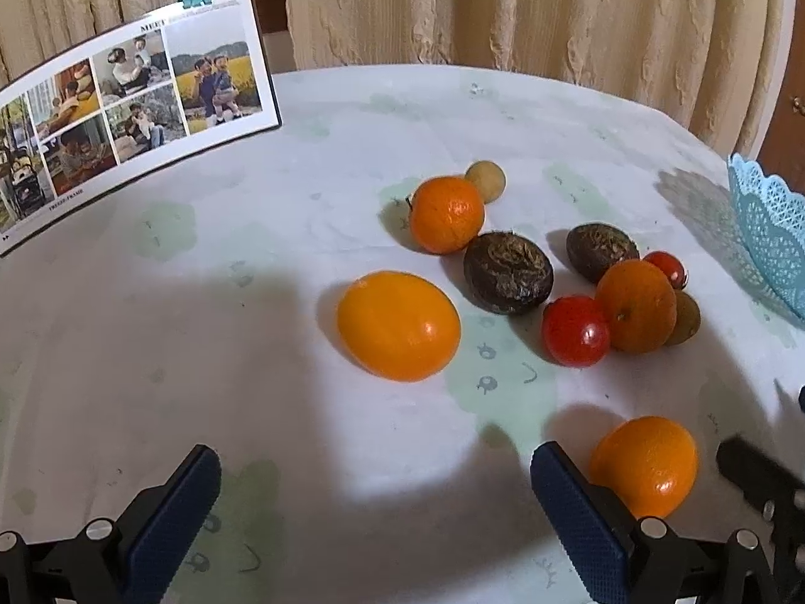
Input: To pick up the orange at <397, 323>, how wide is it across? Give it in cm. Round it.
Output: 5 cm
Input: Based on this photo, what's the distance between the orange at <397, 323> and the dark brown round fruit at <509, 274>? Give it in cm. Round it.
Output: 6 cm
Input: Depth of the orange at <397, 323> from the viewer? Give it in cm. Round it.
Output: 13 cm
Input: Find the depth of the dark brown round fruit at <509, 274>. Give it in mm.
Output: 162 mm
